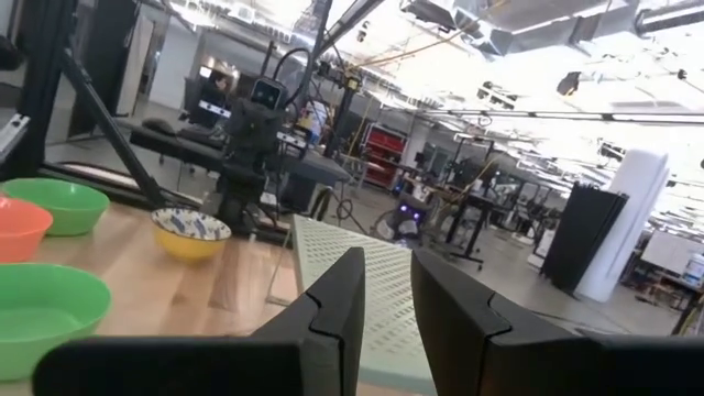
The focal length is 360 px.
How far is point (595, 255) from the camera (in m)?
4.86
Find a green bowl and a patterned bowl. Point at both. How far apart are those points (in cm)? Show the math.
Green bowl: at (55, 297), depth: about 34.8 cm
Patterned bowl: at (187, 238), depth: about 52.6 cm
Difference in the image plane: about 6.4 cm
Depth difference = 52.6 - 34.8 = 17.8 cm
Distance = sqrt(difference in the image plane^2 + depth difference^2) = sqrt(6.4^2 + 17.8^2) = 18.9 cm
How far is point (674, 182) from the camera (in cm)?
473.3
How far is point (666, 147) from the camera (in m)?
4.74
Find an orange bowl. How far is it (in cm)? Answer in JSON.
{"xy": [25, 219], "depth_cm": 44.3}
